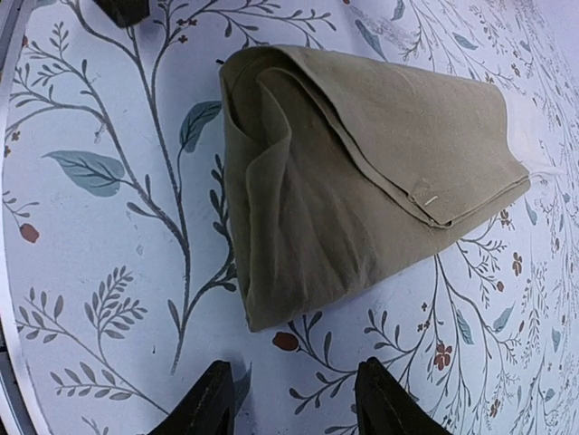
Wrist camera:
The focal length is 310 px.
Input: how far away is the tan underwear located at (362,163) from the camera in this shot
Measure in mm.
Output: 124 mm.
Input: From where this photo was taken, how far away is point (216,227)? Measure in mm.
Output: 108 mm.
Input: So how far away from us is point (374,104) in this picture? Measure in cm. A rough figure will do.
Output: 12 cm.
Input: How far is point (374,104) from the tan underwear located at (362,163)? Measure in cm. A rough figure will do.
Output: 3 cm.
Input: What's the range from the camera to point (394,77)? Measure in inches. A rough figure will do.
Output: 5 in.
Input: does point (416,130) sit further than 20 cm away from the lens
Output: Nope.
